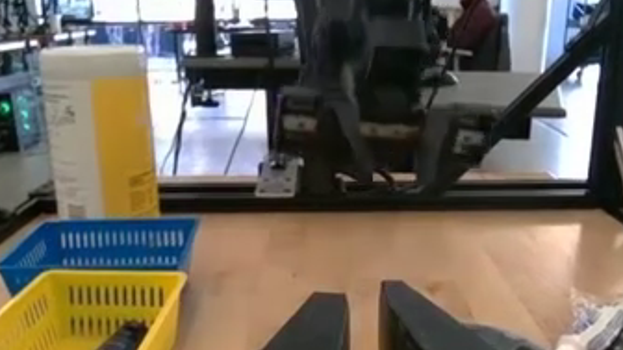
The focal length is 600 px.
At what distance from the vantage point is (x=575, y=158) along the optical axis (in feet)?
3.184

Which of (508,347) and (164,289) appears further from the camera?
(164,289)

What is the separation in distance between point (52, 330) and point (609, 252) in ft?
1.718

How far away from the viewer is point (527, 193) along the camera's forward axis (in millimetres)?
758

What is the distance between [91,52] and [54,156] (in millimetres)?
111

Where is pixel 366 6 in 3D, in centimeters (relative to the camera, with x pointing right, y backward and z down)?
(4.5, -49.9, -13.8)

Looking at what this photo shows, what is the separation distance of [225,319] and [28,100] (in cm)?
413.2

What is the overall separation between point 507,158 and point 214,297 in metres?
0.648

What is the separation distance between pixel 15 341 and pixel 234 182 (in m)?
0.443

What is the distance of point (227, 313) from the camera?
0.493m

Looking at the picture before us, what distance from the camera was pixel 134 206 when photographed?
626 millimetres

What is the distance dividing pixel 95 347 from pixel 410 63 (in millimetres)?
322

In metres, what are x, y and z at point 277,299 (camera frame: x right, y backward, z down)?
(-0.030, -0.519, 0.108)

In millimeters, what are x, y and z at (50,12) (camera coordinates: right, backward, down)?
(-1831, -4218, -1143)

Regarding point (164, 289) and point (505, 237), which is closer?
point (164, 289)

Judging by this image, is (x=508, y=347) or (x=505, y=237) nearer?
(x=508, y=347)

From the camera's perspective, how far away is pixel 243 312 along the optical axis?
1.629 feet

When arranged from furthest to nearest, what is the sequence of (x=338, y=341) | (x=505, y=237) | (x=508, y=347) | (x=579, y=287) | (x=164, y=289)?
1. (x=505, y=237)
2. (x=579, y=287)
3. (x=164, y=289)
4. (x=508, y=347)
5. (x=338, y=341)

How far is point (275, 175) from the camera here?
2.532 ft

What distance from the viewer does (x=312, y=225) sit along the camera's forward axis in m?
0.695

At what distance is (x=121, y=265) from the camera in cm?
55.3

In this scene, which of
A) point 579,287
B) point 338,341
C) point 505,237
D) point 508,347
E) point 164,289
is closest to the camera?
point 338,341

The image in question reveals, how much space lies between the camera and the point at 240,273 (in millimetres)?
570
